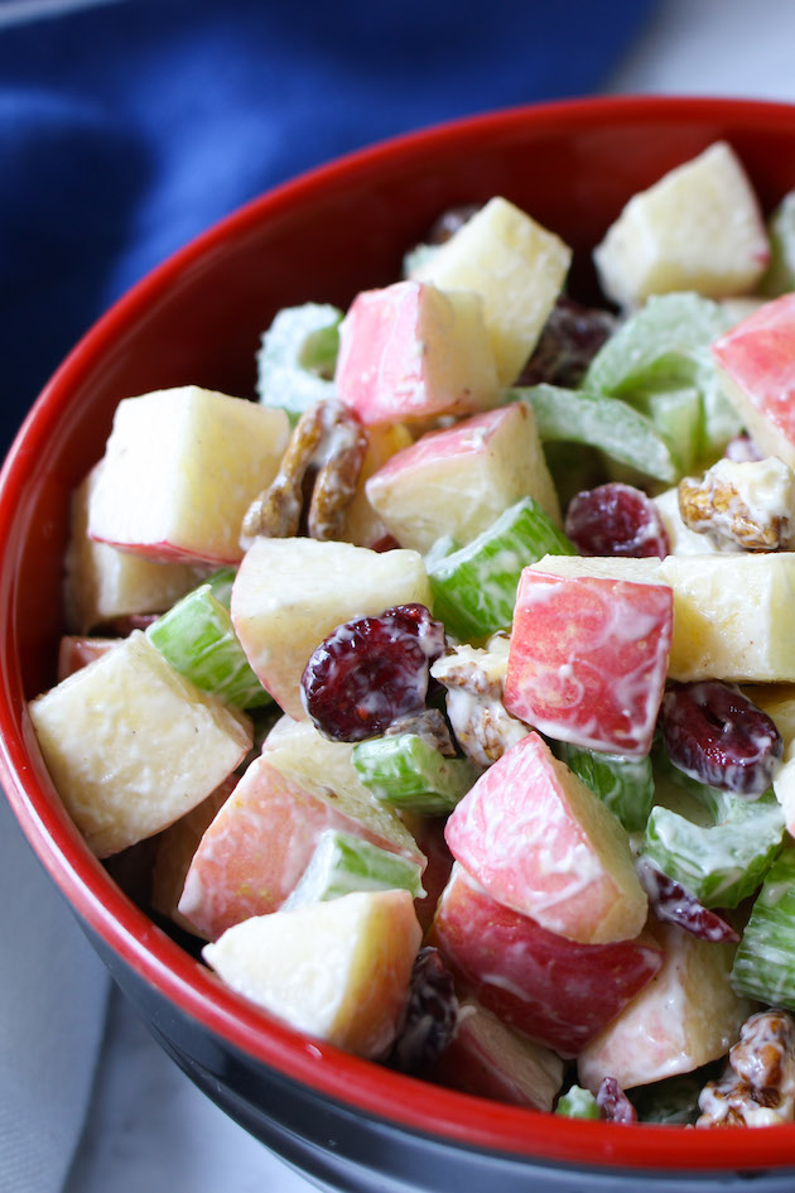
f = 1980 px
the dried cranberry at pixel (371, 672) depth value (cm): 19.4
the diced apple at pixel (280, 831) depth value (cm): 18.9
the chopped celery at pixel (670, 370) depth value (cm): 23.0
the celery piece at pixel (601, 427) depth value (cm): 22.0
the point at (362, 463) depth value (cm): 21.5
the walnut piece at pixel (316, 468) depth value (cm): 21.2
